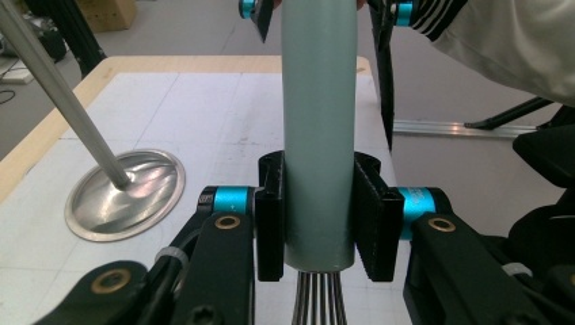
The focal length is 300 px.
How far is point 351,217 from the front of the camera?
94 millimetres

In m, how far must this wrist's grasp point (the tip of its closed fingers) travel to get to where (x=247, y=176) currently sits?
0.289

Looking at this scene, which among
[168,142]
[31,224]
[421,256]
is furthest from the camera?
[168,142]

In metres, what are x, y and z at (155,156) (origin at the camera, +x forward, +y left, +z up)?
(0.417, 0.188, 0.009)

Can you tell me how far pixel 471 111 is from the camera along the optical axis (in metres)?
1.414

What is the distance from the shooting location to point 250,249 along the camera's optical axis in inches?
2.46

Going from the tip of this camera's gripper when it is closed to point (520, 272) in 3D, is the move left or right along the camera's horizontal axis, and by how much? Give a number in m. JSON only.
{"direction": "right", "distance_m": 0.041}

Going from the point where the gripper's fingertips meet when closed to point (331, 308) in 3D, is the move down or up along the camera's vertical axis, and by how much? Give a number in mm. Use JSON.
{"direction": "down", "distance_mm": 37}

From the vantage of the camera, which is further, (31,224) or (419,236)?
(31,224)

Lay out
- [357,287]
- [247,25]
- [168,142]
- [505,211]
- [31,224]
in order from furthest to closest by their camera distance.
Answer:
1. [247,25]
2. [505,211]
3. [168,142]
4. [31,224]
5. [357,287]

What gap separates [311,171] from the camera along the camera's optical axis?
3.60 inches

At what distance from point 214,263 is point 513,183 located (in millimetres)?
1411

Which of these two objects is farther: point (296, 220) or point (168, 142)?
point (168, 142)

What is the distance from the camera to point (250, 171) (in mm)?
401

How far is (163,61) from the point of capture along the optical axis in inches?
24.60

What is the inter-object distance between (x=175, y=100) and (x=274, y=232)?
0.496m

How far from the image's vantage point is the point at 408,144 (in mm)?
1293

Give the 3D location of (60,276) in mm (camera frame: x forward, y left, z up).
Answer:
(310, 242, -122)

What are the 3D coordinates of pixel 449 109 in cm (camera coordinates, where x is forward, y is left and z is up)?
(143.5, -79.3, 26.3)

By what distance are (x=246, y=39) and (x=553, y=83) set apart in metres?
1.815

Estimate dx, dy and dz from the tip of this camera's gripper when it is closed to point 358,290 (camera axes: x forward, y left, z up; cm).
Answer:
(17.8, -6.1, -12.0)

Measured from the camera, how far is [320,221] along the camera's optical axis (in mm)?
91

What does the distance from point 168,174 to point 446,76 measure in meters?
1.688

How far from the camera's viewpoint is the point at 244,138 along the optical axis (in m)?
0.444

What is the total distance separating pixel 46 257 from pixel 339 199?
380 mm

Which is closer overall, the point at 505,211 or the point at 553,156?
the point at 553,156
